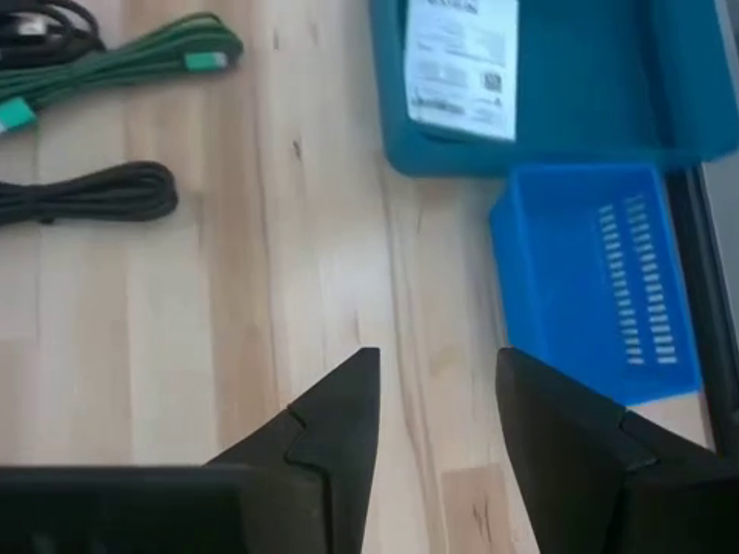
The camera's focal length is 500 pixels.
Looking at this photo, what's the depth of the small blue tray at pixel (599, 277)? -> Approx. 0.363 meters.
What is the depth value of the point at (518, 237)? -> Approx. 0.299 meters.
What's the camera depth reading for the point at (571, 165)? -> Approx. 0.307 meters.
What is the distance between the camera and the point at (394, 79)? -> Approx. 0.296 meters.
Depth reading at the point at (465, 399)? -> Approx. 0.328 meters.
Give me the direct distance from the small blue tray at pixel (599, 277) to the point at (394, 79). -> Approx. 0.207 meters.
